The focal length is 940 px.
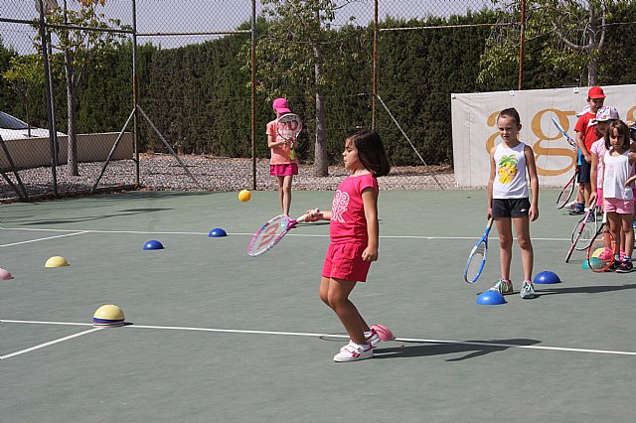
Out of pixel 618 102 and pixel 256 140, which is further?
pixel 256 140

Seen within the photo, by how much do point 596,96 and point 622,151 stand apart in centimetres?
261

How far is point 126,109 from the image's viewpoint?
28391 millimetres

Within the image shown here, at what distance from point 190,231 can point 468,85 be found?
10610 mm

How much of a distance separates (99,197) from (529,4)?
8829mm

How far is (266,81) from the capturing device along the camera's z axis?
2094 cm

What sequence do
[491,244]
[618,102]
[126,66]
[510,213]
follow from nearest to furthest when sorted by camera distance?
[510,213] < [491,244] < [618,102] < [126,66]

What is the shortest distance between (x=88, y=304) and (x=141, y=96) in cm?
2196

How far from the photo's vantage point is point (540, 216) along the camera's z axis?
42.9 feet

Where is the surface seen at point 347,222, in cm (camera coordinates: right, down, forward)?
(17, 7, 551)

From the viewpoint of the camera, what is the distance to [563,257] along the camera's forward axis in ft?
31.2

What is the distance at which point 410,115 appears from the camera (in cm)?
2141

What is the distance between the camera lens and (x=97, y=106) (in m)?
28.8

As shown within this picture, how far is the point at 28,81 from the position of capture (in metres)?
27.2

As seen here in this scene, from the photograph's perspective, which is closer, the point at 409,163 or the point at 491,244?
the point at 491,244

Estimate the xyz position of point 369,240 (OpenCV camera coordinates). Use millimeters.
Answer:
(292, 167, 5383)

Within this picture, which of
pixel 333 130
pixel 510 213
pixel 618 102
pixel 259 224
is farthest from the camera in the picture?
pixel 333 130

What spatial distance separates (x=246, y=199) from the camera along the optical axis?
52.7 ft

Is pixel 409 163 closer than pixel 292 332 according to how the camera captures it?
No

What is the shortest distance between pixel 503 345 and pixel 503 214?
192 centimetres

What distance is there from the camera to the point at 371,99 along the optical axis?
22.0 m

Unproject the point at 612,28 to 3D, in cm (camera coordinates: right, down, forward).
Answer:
(600, -373, 1922)

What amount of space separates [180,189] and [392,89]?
18.7 feet
